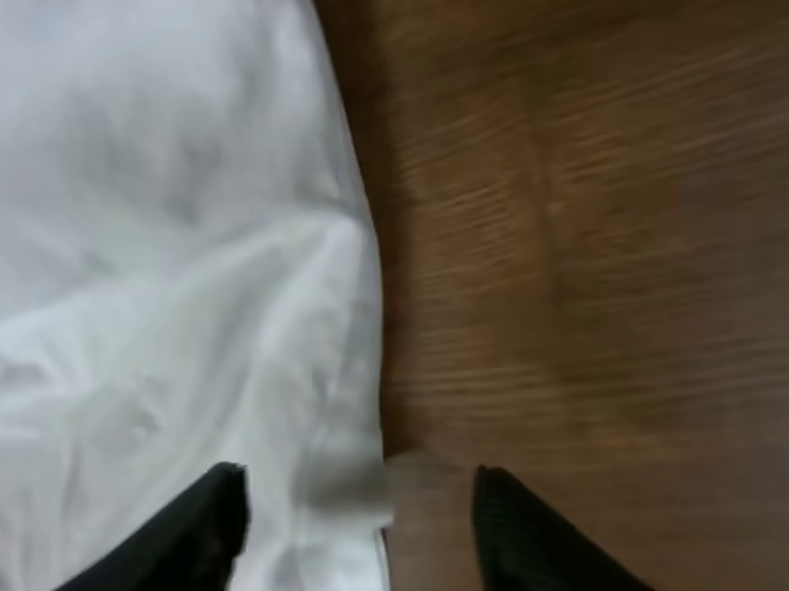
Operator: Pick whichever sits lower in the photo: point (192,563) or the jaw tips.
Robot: In the photo, point (192,563) appears lower than the jaw tips.
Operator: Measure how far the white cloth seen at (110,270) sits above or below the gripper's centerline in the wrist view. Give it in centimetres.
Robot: Around 0.8 cm up, I think.
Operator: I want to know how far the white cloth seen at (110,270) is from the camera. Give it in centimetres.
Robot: 16.8 cm, roughly.
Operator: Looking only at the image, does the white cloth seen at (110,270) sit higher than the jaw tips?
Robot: Yes.
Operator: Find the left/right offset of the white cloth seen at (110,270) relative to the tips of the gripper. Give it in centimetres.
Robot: For the white cloth seen at (110,270): 7.9 cm left.
